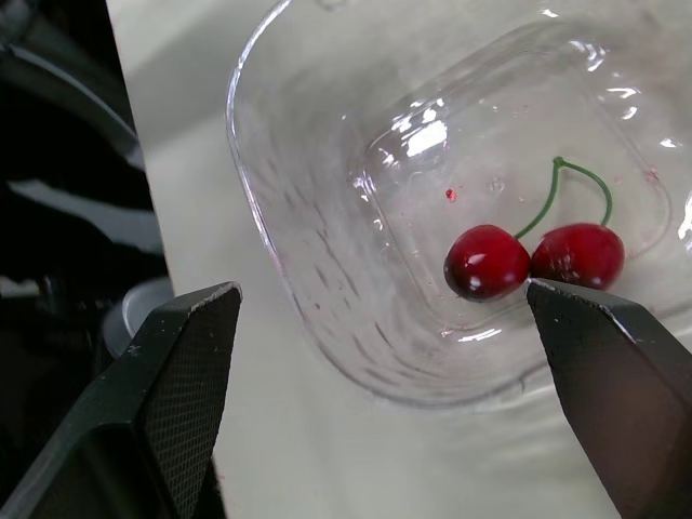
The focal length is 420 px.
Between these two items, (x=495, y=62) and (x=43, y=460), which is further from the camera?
(x=495, y=62)

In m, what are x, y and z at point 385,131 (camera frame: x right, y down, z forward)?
(0.018, -0.064, 0.212)

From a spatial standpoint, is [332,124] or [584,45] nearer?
[584,45]

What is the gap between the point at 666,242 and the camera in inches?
6.15

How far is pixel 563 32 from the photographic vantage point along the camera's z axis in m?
0.182

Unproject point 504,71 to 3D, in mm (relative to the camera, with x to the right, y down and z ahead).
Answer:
(71, -86, 192)

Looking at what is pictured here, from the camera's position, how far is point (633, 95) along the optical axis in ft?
0.550

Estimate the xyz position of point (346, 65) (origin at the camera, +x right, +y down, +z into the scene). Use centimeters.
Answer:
(-0.1, -10.3, 22.5)

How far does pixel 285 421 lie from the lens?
0.208 metres

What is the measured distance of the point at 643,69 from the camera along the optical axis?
166mm

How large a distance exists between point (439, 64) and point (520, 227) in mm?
90

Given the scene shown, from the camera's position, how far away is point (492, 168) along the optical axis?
0.616 feet

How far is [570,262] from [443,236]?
0.193 feet

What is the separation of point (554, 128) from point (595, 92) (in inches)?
0.80

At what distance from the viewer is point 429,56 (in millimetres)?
207

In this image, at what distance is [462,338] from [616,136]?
0.335 ft

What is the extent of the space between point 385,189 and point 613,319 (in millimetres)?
145

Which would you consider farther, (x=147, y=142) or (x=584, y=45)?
(x=147, y=142)

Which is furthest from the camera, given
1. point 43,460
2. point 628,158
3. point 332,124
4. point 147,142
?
point 147,142

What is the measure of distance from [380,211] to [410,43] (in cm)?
8.7

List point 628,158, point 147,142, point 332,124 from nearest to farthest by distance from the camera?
point 628,158 → point 332,124 → point 147,142

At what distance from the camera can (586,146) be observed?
173mm

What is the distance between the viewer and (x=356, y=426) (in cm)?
19.4
